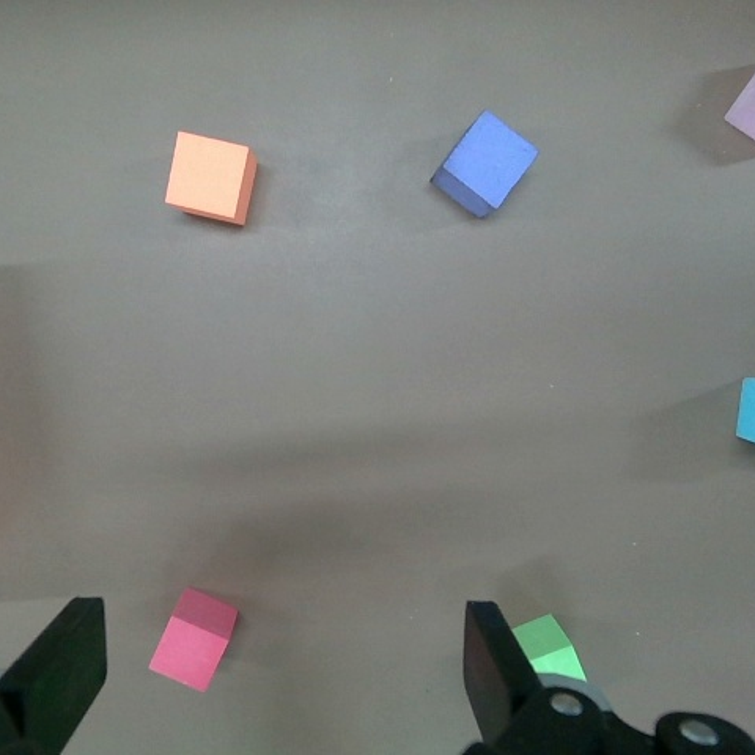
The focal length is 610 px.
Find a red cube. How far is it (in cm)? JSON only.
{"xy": [194, 637], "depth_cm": 56.8}
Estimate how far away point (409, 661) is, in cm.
63.1
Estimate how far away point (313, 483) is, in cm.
60.5
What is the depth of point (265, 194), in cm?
56.6
